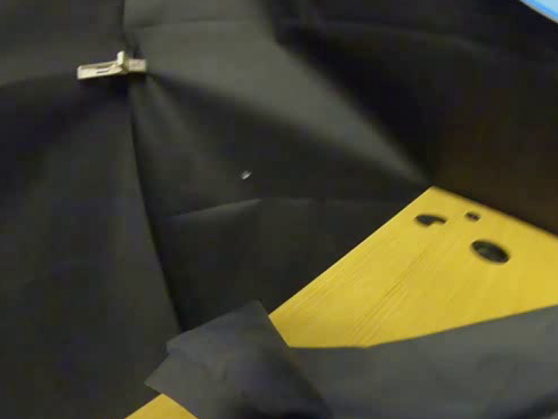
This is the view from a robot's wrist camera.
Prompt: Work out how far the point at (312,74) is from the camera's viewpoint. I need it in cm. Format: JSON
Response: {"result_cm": 54.3}

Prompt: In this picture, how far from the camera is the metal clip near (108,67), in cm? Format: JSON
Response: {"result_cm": 47.4}

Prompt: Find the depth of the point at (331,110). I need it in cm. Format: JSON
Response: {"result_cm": 55.5}

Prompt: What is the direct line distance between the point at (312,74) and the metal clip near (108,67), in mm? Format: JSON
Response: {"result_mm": 310}

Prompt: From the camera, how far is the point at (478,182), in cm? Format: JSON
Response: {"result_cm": 49.2}

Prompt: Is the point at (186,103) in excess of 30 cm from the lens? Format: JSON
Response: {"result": true}

